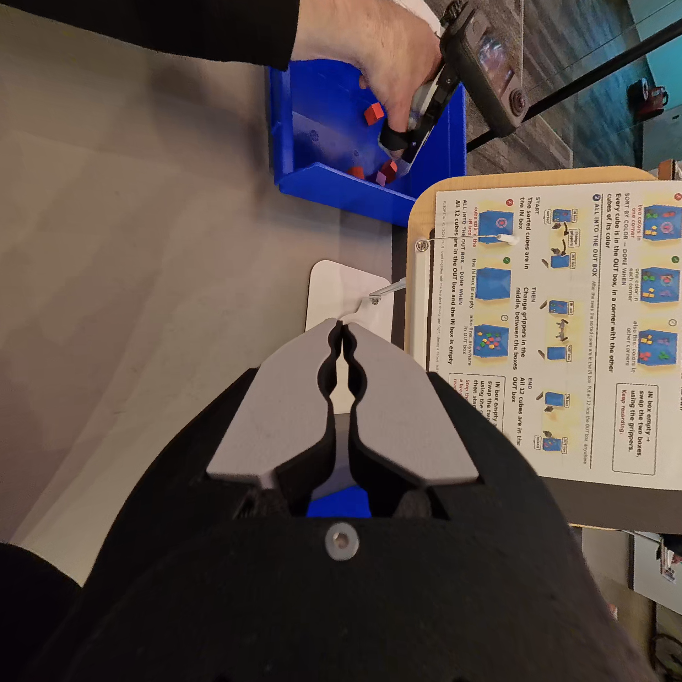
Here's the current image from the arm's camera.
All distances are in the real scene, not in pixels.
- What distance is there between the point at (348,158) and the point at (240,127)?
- approximately 6.5 inches
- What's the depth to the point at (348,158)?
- approximately 17.5 inches
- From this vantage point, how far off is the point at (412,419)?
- approximately 3.1 inches
